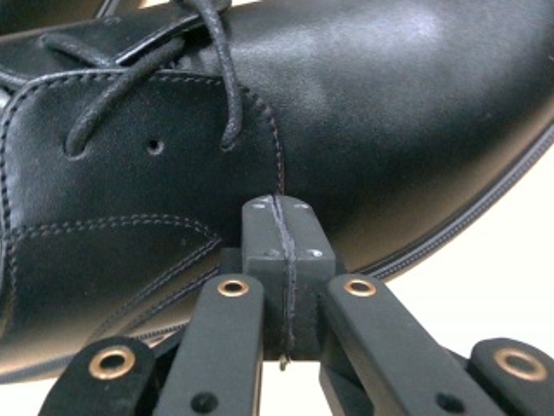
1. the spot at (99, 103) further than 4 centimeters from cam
yes
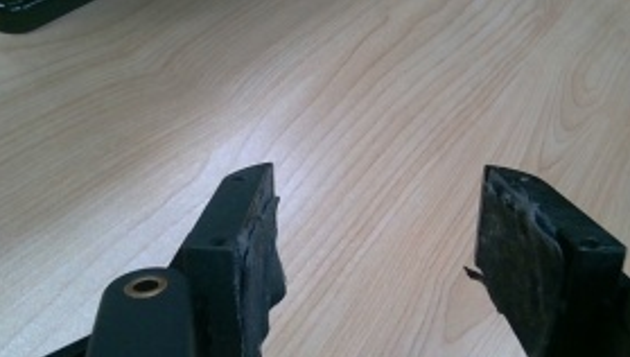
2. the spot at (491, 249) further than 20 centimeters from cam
no
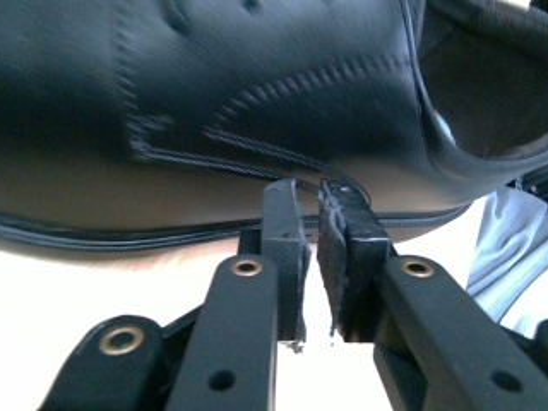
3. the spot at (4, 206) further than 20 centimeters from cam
no
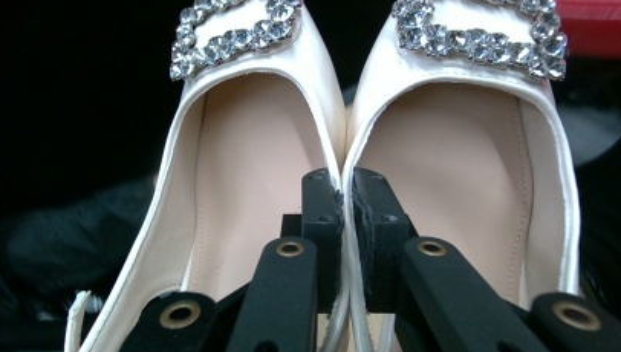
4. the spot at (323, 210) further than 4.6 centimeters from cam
yes
